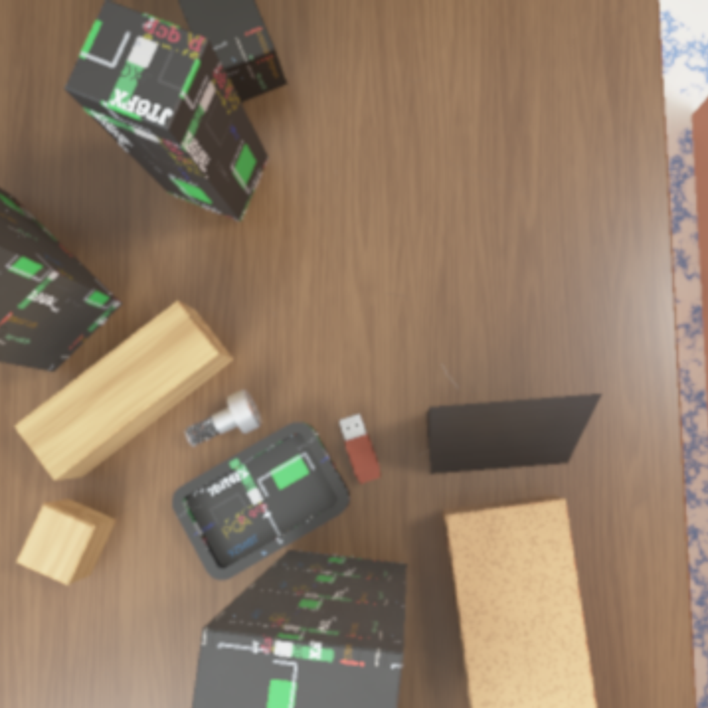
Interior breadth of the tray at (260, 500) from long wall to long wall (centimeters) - 4.5 cm
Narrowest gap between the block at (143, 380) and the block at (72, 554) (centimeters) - 1.4 cm
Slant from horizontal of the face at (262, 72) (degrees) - 90°
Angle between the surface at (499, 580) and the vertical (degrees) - 90°
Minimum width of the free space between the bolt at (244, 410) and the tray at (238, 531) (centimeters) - 0.7 cm
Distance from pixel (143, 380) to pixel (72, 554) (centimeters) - 9.8 cm
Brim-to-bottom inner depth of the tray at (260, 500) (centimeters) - 0.8 cm
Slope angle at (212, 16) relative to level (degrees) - 0°
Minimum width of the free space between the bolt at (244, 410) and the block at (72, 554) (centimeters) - 6.2 cm
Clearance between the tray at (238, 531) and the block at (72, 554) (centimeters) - 3.6 cm
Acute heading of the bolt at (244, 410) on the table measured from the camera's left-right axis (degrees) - 25°
